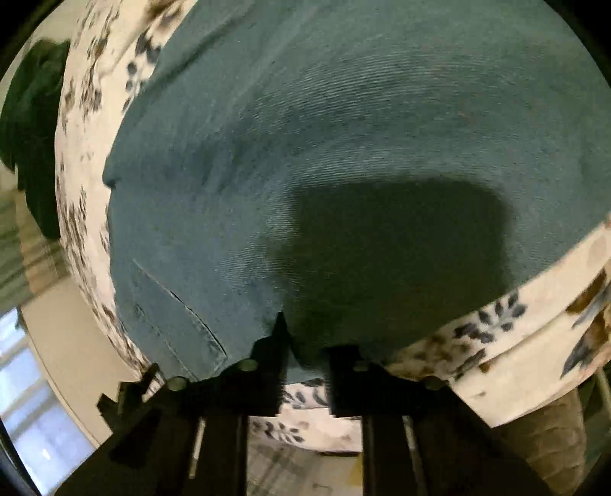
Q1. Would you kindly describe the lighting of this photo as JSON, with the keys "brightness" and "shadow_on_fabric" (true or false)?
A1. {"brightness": "dim", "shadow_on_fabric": true}

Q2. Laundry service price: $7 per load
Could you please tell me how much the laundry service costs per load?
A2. The laundry service costs $7 per load.

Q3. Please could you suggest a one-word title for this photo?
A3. Laundry

Q4. I'd like the distance from the camera to the jeans seen at [343, 133]. (in centimetres)
A4. Close to 7.2 centimetres.

Q5. Which one's nearer, point [199, 176] or point [160, 272]?
A5. The closer one is point [199, 176].

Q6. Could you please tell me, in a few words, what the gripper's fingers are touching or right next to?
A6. Blue denim fabric

